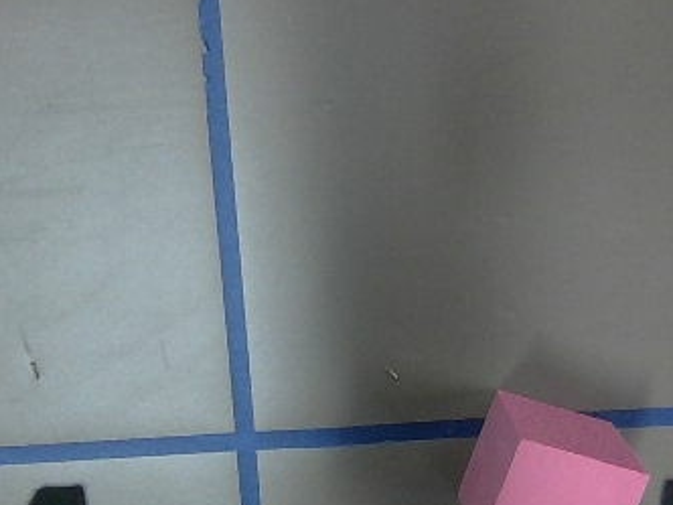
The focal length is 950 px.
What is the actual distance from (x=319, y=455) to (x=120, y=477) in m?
0.101

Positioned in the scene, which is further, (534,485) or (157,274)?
(157,274)

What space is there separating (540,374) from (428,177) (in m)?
0.111

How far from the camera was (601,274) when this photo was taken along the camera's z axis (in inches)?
17.82

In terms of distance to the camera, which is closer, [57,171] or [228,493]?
[57,171]

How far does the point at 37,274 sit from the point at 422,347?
0.189 metres

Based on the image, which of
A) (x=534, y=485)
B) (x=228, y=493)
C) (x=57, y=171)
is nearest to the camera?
(x=534, y=485)

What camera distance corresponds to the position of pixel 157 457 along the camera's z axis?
0.470m

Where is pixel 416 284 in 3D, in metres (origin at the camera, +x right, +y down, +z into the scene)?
(0.038, 0.016, 0.453)

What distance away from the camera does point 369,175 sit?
17.41 inches

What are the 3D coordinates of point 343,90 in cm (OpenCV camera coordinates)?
(0.3, -7.4, 43.4)

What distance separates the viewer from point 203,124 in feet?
1.433

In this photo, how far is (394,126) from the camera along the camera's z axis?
438 mm

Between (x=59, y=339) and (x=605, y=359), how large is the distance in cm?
26.4

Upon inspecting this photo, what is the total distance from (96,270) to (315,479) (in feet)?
0.491

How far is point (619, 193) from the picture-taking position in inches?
17.51

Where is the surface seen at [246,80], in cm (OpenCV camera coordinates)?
(-4.1, -7.8, 43.3)

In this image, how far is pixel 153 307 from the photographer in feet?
1.490

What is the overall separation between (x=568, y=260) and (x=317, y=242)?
11.9cm

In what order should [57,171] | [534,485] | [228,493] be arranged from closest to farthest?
[534,485], [57,171], [228,493]

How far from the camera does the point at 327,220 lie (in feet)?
1.465

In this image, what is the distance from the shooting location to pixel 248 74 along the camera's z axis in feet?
1.418
